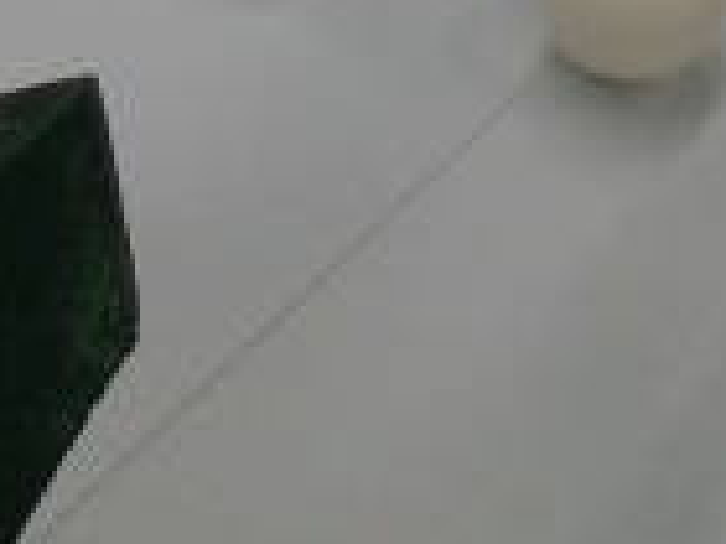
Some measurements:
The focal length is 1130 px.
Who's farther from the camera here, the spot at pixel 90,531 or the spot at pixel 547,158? The spot at pixel 547,158 sits farther back.
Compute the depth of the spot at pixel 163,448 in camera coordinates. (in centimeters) The camera is 20 centimetres from the spot at pixel 163,448.
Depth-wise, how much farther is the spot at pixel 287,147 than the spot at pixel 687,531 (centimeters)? Close to 5 centimetres.
